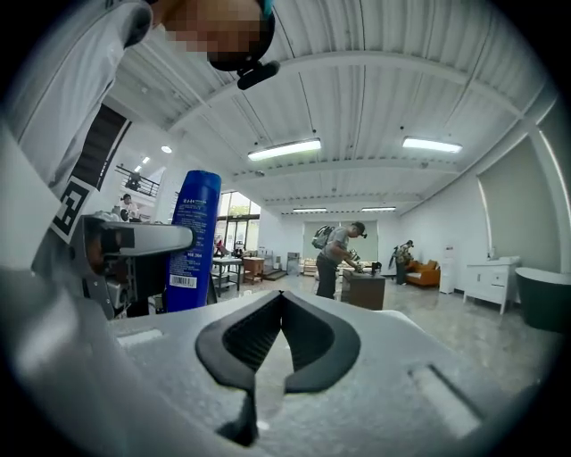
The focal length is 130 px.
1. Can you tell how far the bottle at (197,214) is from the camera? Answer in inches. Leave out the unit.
5.4
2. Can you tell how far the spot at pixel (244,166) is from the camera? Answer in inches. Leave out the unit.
112.1
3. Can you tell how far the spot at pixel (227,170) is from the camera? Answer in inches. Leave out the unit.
117.7
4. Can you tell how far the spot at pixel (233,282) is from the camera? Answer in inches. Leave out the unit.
124.2
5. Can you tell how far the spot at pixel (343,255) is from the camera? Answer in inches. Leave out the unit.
64.9
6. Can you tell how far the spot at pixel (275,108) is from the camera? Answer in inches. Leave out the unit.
57.5
